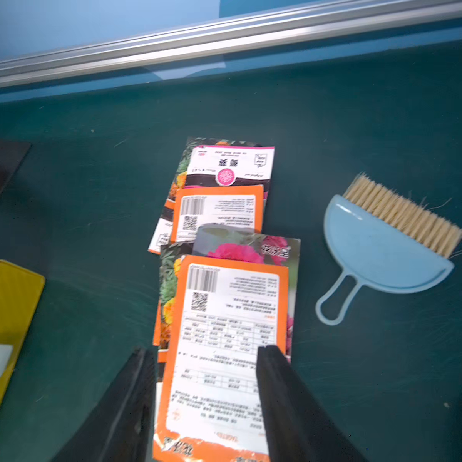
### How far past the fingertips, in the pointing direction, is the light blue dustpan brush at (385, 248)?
roughly 17.2 centimetres

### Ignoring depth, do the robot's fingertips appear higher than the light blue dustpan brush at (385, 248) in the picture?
no

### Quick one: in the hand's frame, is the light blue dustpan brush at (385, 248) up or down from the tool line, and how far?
down: 5.8 centimetres

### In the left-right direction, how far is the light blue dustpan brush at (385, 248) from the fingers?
right: 19.1 centimetres

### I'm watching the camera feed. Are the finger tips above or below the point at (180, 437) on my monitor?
above

